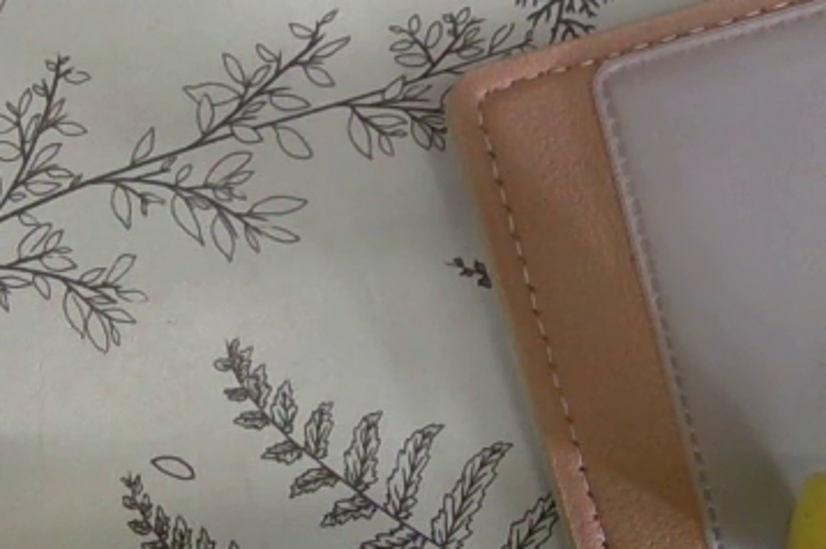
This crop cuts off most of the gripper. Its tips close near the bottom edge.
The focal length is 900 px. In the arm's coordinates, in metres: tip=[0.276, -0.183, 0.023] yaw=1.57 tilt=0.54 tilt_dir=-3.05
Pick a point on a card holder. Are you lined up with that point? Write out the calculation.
Card holder: pixel (764, 204)
Where the gripper would land: (345, 505)
Gap right in the image ~ 0.046 m
Gap up in the image ~ 0.033 m
Image right, in the arm's axes = (cos(yaw), sin(yaw)) = (cos(1.57), sin(1.57)) = (0.001, 1.000)
Image up, in the arm's axes = (-sin(yaw), cos(yaw)) = (-1.000, 0.001)
Move = gap right * image right + gap up * image up = 0.046 * (0.001, 1.000) + 0.033 * (-1.000, 0.001) = (-0.033, 0.046) m
Target = tip + move = (0.276, -0.183) + (-0.033, 0.046) = (0.243, -0.137) m
Distance to move = sqrt((-0.033)**2 + 0.046**2) = 0.057 m
Lined up (within 0.02 m)? 0.057 >= 0.02, so no
